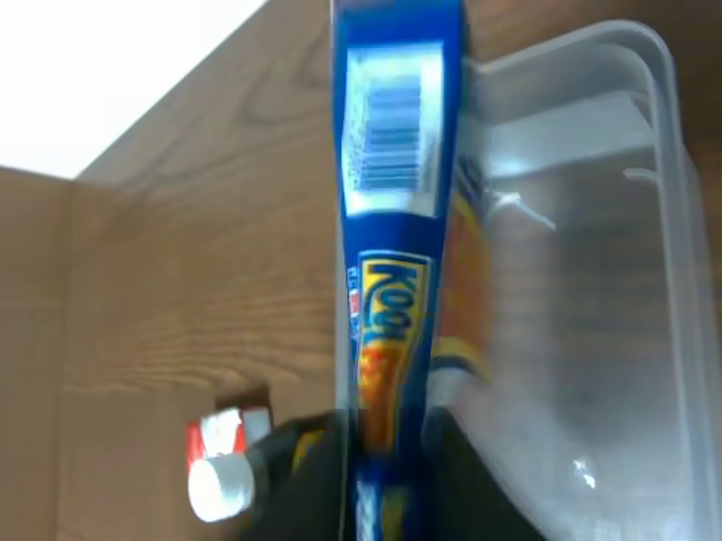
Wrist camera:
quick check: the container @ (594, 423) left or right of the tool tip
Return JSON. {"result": "right"}
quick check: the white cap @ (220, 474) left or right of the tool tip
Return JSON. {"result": "left"}
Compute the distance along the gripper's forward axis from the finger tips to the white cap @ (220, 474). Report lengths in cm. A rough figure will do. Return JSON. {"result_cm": 11}
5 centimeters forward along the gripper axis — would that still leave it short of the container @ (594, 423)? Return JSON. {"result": true}
